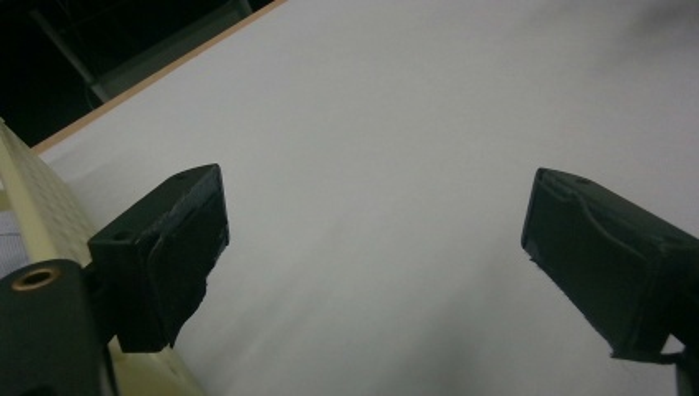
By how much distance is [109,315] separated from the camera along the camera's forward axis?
6.5cm

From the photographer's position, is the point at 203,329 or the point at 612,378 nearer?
the point at 612,378

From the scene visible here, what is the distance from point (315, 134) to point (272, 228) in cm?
8.0

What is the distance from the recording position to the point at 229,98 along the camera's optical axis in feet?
1.041

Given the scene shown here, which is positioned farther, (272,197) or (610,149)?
(272,197)

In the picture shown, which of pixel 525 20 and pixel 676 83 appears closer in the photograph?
pixel 676 83

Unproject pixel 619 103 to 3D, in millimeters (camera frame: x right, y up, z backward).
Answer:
(143, 50, -188)

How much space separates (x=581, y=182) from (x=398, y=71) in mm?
207

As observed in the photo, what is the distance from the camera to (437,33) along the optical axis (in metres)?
0.298

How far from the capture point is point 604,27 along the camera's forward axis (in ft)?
0.789

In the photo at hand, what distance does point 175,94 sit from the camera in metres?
0.357

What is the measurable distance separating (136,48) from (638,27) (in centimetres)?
189.7

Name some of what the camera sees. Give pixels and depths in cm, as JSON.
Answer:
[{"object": "basket wall", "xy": [32, 205], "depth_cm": 10.9}]

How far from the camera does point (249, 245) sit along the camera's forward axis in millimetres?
189

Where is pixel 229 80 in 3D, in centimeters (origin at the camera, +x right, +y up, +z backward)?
(-11.6, 11.5, -34.6)

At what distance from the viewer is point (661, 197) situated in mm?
145

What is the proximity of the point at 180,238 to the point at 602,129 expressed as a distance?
198mm

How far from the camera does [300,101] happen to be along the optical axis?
280mm
